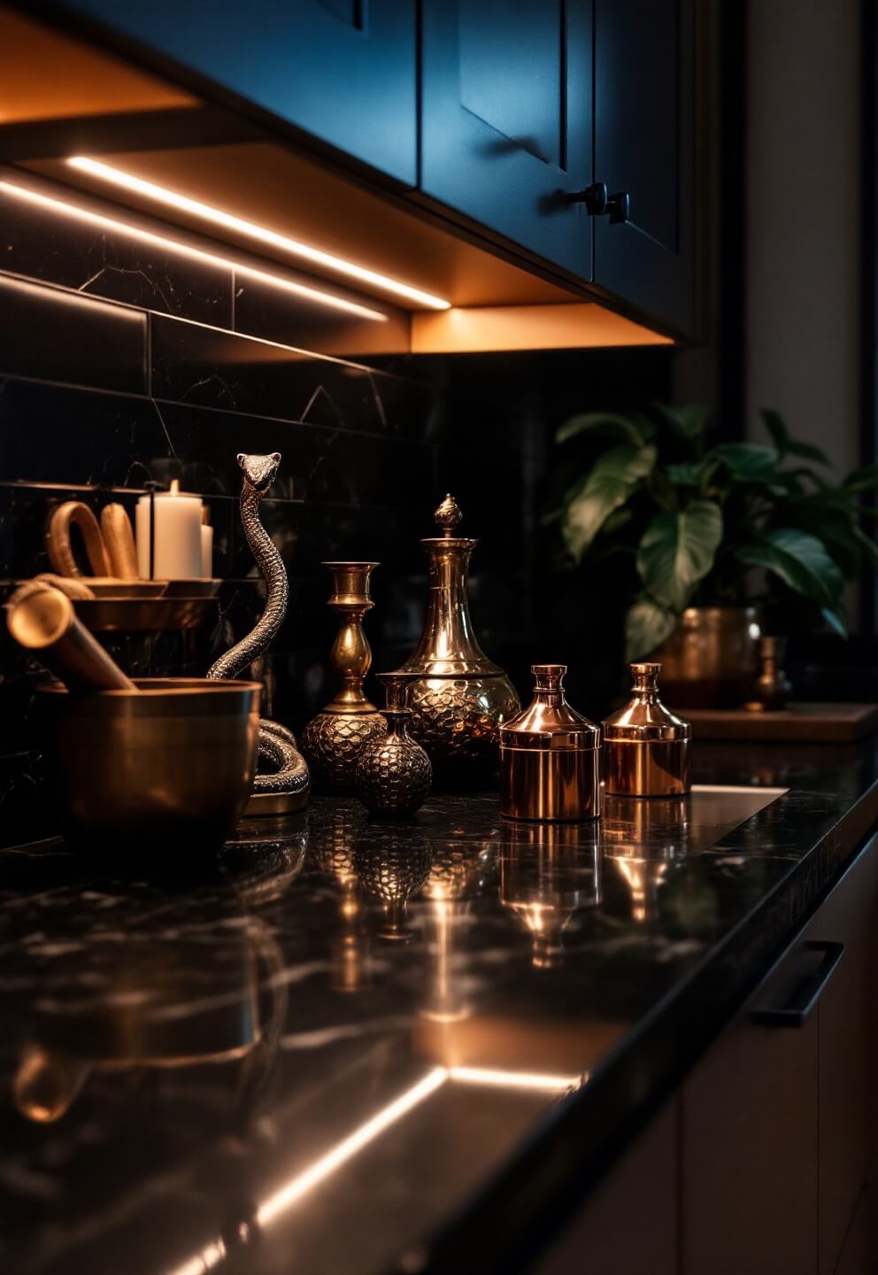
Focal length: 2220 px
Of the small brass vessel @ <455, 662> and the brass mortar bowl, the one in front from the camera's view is the brass mortar bowl.
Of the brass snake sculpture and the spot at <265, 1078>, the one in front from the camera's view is the spot at <265, 1078>.
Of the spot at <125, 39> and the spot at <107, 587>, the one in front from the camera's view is the spot at <125, 39>.
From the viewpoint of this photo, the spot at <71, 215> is 1.50 m away.
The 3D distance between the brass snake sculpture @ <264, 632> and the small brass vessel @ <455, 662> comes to 0.20 m.
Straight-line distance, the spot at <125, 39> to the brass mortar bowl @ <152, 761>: 0.42 m.
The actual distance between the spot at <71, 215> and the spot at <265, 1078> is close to 0.71 m.
